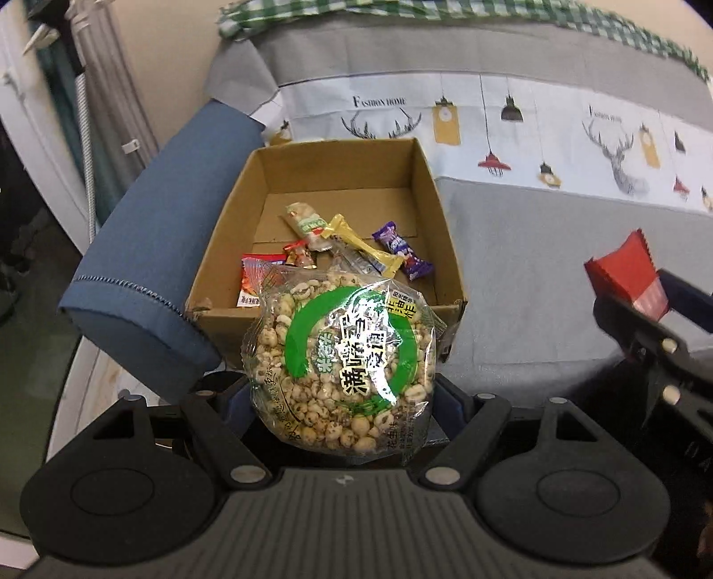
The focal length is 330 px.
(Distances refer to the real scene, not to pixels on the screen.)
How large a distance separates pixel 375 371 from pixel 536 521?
8.6cm

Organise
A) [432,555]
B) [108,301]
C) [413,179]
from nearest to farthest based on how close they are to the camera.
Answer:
[432,555]
[108,301]
[413,179]

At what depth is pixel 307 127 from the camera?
71.2 cm

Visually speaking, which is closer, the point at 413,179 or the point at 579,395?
the point at 579,395

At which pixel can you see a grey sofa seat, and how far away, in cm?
(535, 276), 46.6 cm

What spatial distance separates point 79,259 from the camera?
2.984 feet

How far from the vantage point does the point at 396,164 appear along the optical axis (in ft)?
1.757

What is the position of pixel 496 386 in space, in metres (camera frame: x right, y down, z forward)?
(0.185, 0.112, 0.375)

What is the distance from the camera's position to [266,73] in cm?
61.1

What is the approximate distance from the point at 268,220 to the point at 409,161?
26.2 cm

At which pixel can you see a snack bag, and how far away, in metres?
[341, 361], 0.124 metres

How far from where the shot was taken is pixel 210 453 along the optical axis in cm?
6.5

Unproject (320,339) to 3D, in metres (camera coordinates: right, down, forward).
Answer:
(-0.011, 0.017, 0.128)

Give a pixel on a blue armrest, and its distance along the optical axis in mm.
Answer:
(152, 267), 336 mm

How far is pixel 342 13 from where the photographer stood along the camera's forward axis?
0.545 m

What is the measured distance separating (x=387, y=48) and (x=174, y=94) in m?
0.697

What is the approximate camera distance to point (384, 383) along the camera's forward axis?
0.122 m

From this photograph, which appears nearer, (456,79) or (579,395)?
(579,395)

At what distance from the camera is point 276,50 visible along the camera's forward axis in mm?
600

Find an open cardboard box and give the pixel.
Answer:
[439,196]

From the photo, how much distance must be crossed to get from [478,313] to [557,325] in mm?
124
